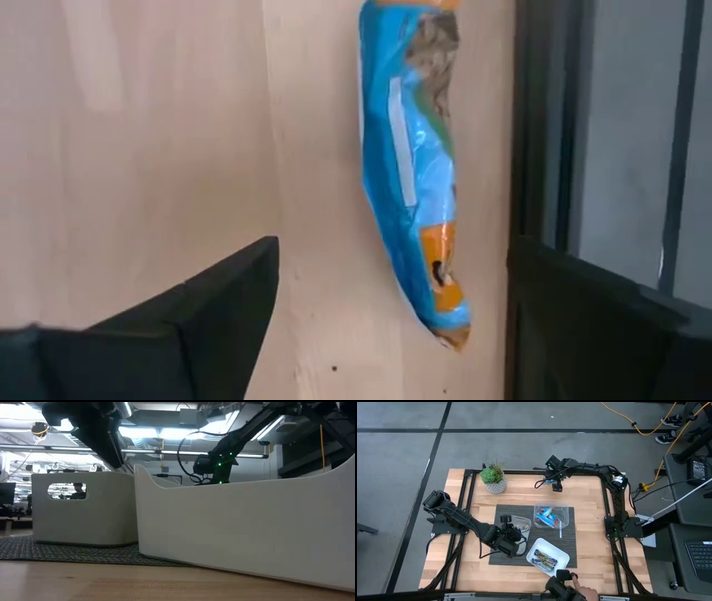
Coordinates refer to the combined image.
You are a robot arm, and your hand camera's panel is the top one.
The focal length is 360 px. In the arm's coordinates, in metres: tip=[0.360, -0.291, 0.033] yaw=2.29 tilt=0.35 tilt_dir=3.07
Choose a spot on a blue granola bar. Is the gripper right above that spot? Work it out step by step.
Blue granola bar: at (417, 167)
Where the gripper would land: (359, 235)
Offset right in the picture ≈ 0.012 m
Offset up in the picture ≈ 0.028 m
Picture right, in the arm's axes = (cos(yaw), sin(yaw)) = (cos(2.29), sin(2.29)) = (-0.659, 0.752)
Picture up, in the arm's axes = (-sin(yaw), cos(yaw)) = (-0.752, -0.659)
Move = offset right · picture right + offset up · picture up = 0.012 · (-0.659, 0.752) + 0.028 · (-0.752, -0.659) = (-0.029, -0.009) m
Target = tip + move = (0.360, -0.291) + (-0.029, -0.009) = (0.331, -0.300) m
Length of the move = √((-0.029)² + (-0.009)²) = 0.030 m
Lined up (within 0.02 m)? 0.030 ≥ 0.02, so no
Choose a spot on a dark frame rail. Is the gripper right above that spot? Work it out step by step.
Dark frame rail: at (539, 122)
Where the gripper would land: (359, 235)
Offset right in the picture ≈ 0.070 m
Offset up in the picture ≈ 0.045 m
Picture right, in the arm's axes = (cos(yaw), sin(yaw)) = (cos(2.29), sin(2.29)) = (-0.659, 0.752)
Picture up, in the arm's axes = (-sin(yaw), cos(yaw)) = (-0.752, -0.659)
Move = offset right · picture right + offset up · picture up = 0.070 · (-0.659, 0.752) + 0.045 · (-0.752, -0.659) = (-0.080, 0.023) m
Target = tip + move = (0.360, -0.291) + (-0.080, 0.023) = (0.280, -0.268) m
Length of the move = √((-0.080)² + 0.023²) = 0.083 m
Lined up (within 0.02 m)? 0.083 ≥ 0.02, so no
